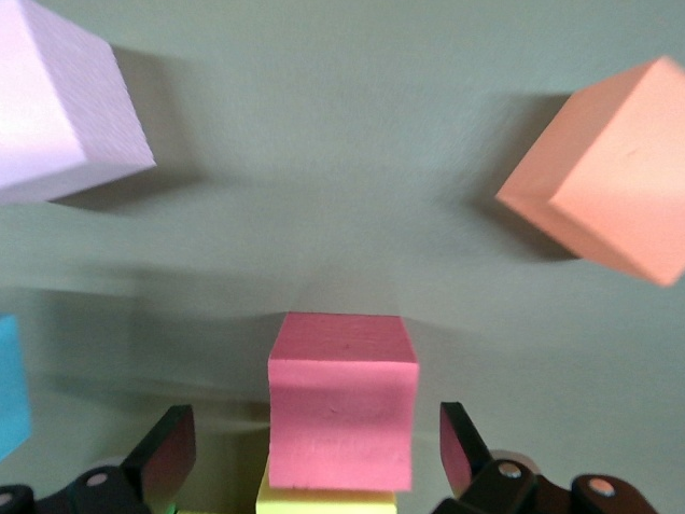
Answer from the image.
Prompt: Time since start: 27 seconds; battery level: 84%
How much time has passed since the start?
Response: 27 seconds

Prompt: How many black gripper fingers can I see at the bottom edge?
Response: Two

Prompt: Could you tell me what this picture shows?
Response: A view between two black gripper fingers shows a pink block on top of a yellow one, with purple, orange and blue blocks around it on a pale grey-green surface.

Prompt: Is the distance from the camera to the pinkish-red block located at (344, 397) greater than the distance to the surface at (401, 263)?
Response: No

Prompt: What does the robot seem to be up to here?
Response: Stacking or picking up colored blocks

